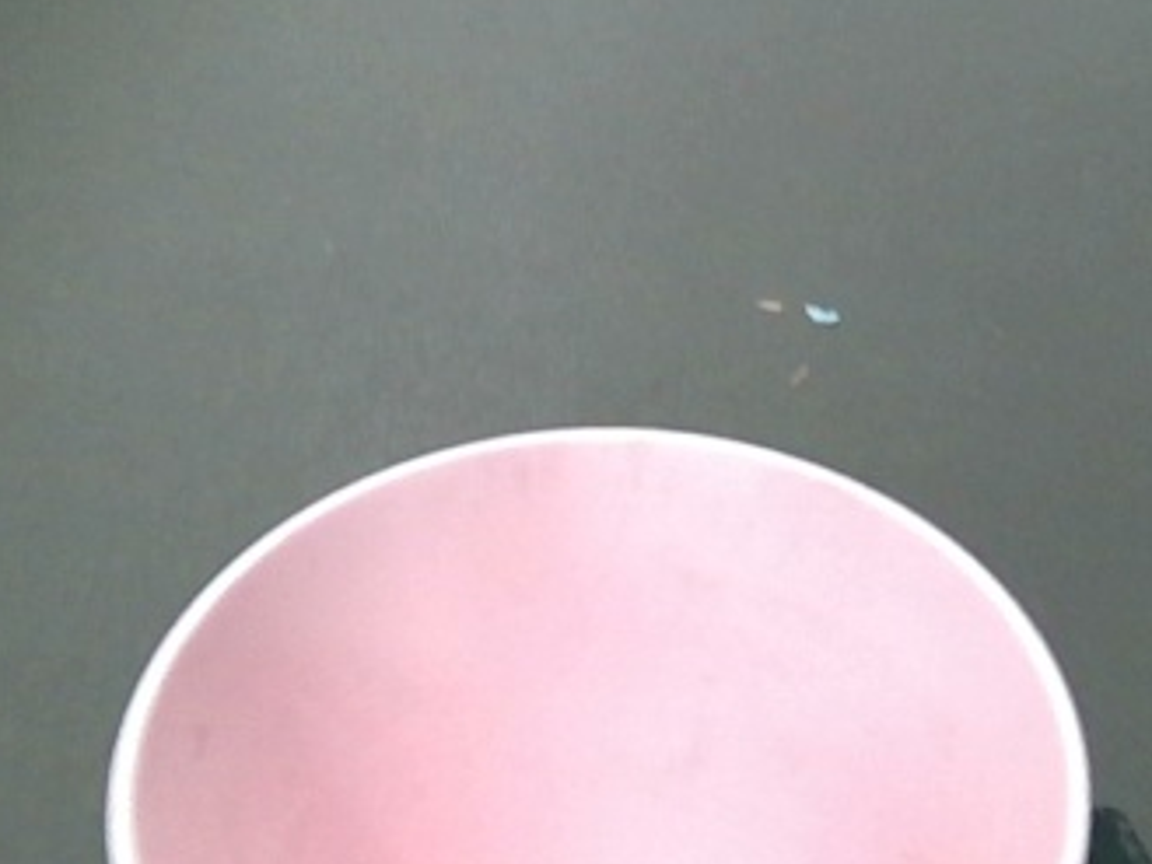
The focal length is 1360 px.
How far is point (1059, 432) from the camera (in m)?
0.254
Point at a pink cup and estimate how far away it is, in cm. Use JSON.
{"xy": [604, 795], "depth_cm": 15.6}
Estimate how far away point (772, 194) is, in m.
0.301
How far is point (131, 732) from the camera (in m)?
0.114
